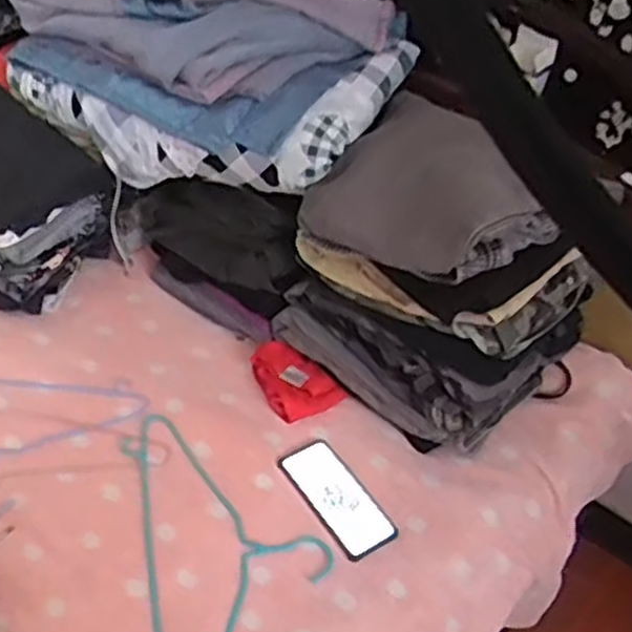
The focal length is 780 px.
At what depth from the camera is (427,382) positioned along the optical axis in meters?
0.991

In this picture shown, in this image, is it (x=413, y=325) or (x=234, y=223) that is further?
(x=234, y=223)

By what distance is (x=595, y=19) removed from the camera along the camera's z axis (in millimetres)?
1111

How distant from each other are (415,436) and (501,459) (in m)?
0.120

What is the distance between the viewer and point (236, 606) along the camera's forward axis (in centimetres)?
82.7

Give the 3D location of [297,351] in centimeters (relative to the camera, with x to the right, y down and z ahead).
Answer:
(-2.8, 5.2, 109.5)

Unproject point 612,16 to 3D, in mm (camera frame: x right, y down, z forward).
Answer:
(368, -369, 1094)

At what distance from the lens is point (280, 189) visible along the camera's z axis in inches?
40.09

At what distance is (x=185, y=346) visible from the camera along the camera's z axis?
114.8 cm

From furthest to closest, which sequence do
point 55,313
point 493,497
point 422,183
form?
point 55,313, point 493,497, point 422,183

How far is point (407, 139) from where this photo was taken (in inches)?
39.25

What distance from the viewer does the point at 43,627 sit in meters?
0.805

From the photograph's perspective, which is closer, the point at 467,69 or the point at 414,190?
the point at 414,190

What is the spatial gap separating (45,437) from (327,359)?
393 mm

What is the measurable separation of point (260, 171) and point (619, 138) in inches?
20.28

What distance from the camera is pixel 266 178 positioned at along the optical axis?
101.3 cm

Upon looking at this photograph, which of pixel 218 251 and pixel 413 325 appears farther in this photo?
pixel 218 251

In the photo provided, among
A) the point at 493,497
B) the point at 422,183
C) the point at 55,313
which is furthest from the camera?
the point at 55,313

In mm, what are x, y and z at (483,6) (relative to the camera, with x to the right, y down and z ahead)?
(226, -419, 1183)

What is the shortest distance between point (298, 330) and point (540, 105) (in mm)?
482

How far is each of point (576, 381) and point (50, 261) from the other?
2.473ft

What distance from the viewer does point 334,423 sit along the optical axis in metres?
1.056

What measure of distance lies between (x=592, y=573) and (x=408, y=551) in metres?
0.729
